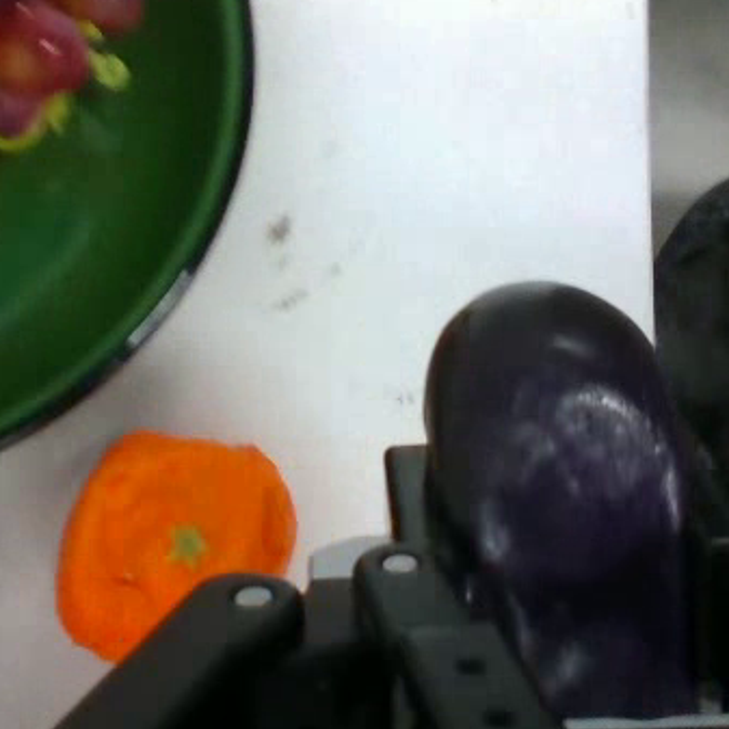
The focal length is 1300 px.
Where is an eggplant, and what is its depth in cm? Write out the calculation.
Pixel: (554, 435)
Endpoints: (443, 508), (682, 496)
Span in pixels = √((682 - 443)² + (508 - 496)²) = 239 px
Real span ≈ 2.9 cm
Distance from the camera = focal length · real span / span in pixels = 1300 · 2.9 / 239 = 15.8 cm
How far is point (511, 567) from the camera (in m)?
0.158
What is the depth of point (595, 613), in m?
0.157
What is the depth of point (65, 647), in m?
0.334
